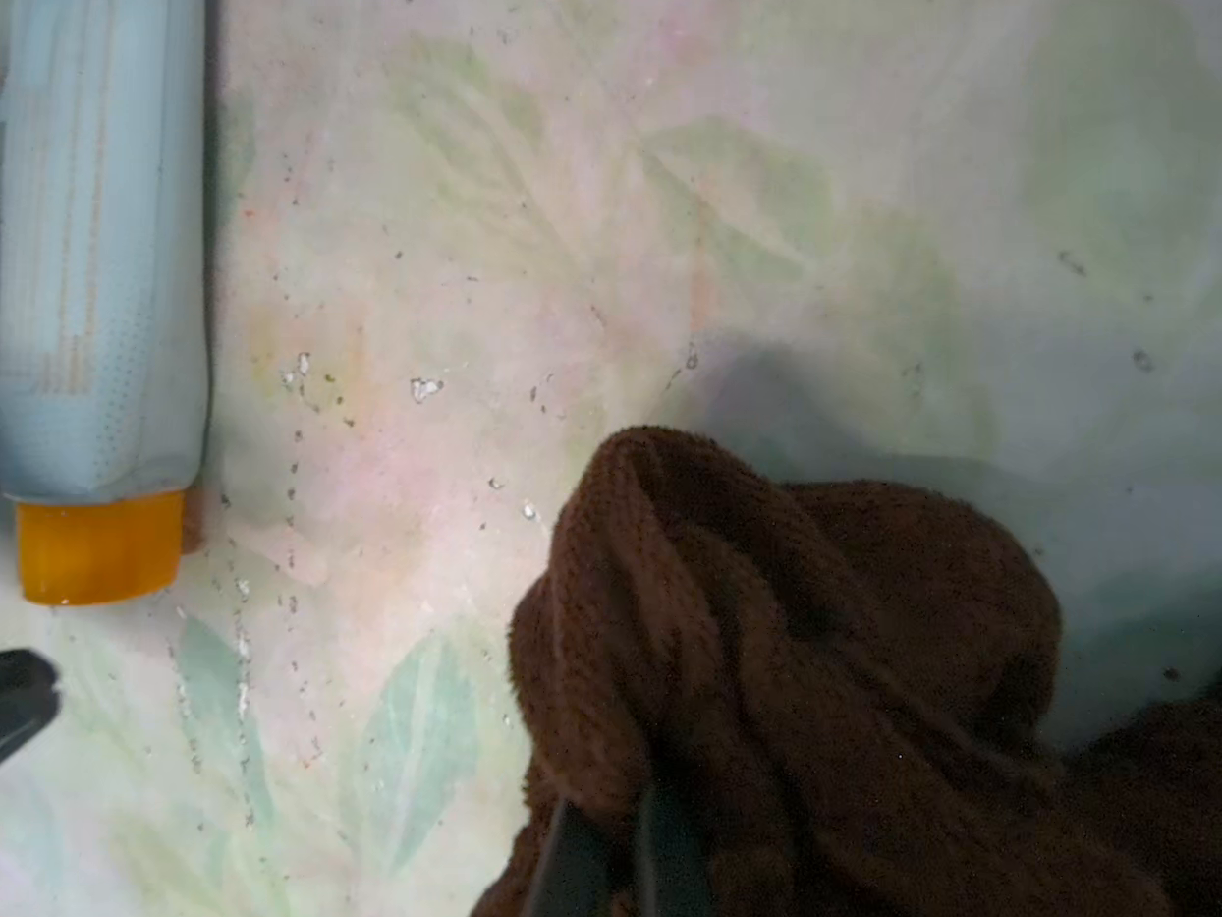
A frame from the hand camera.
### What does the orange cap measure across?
2.0cm

